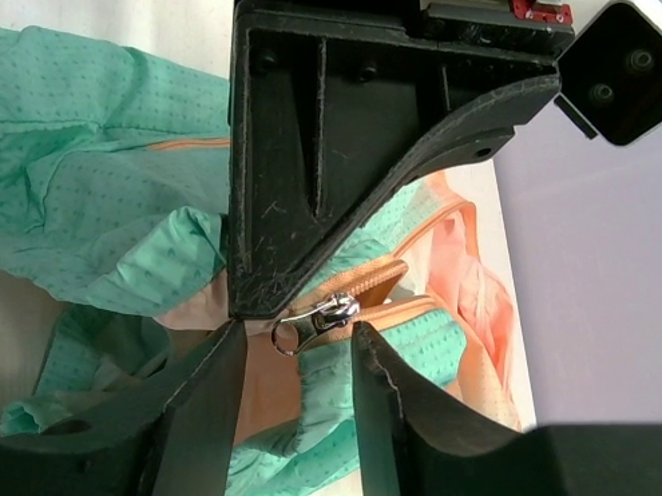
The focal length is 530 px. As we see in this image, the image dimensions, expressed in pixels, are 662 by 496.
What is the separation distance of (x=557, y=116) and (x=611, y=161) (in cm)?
10.0

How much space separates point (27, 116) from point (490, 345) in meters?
0.47

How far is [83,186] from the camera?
0.727ft

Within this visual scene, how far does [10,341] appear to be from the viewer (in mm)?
232

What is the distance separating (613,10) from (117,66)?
0.24 metres

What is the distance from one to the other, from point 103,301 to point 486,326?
1.549 ft

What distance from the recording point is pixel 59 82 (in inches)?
9.76

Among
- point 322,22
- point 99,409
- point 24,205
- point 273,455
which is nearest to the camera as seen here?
point 99,409

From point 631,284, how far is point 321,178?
606 millimetres

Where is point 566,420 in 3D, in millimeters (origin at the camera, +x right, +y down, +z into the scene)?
(296, 217, 652)

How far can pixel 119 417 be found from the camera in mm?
76

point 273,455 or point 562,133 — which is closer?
point 273,455

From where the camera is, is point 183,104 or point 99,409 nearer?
point 99,409

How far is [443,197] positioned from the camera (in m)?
0.45

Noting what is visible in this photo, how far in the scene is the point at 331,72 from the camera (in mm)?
158

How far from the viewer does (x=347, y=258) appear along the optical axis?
160 mm

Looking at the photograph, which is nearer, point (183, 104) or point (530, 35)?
point (530, 35)

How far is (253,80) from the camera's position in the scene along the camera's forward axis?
0.15 m

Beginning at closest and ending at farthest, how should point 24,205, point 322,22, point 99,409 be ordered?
point 99,409
point 322,22
point 24,205

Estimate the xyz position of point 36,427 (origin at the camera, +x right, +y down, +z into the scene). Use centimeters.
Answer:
(-11.5, 7.0, 19.6)

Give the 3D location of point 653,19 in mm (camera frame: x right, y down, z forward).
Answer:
(101, -72, 169)

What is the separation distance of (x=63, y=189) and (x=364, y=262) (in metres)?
0.15

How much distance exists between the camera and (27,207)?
235mm
